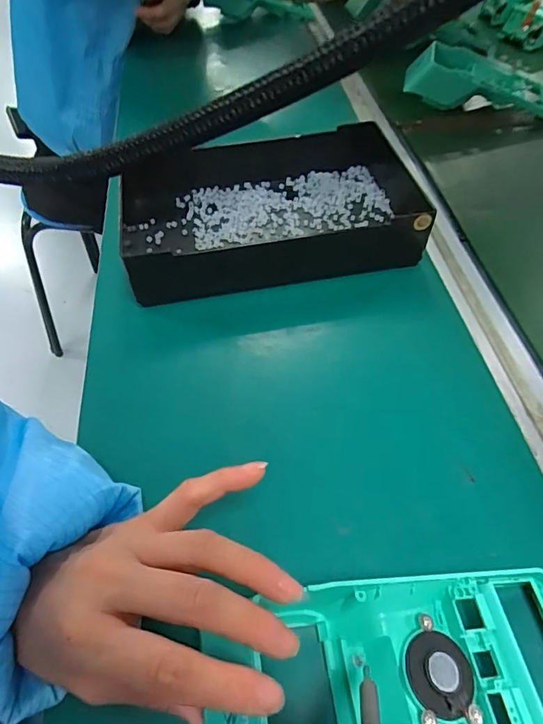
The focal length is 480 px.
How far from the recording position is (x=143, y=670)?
18.0 centimetres

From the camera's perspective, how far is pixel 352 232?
1.246 feet

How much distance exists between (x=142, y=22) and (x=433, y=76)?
0.47 m

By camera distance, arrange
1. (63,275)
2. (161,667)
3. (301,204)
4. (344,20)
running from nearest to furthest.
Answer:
(161,667) → (301,204) → (344,20) → (63,275)

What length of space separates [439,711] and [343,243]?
11.77 inches

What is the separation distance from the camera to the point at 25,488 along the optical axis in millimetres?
236

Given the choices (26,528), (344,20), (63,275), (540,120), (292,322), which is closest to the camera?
(26,528)

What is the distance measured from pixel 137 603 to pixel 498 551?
0.20m

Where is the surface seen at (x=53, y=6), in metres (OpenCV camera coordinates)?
(-0.334, -0.544, 0.729)

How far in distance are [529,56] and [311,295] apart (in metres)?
0.66

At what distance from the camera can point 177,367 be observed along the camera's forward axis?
0.39 m

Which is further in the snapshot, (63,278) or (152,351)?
(63,278)

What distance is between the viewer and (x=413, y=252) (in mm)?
418

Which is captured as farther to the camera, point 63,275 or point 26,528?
point 63,275

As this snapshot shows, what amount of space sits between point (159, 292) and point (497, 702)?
34.7cm

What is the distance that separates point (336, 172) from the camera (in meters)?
0.50

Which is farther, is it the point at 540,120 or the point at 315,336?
the point at 540,120

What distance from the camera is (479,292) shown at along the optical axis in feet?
1.35

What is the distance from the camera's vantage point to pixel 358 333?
1.252ft

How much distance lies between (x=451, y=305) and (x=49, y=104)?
0.79 m

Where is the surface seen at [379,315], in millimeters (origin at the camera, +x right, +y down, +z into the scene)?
(89, -39, 392)

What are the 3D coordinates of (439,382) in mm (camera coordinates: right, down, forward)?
(124, 15, 351)

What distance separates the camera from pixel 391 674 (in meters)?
0.23
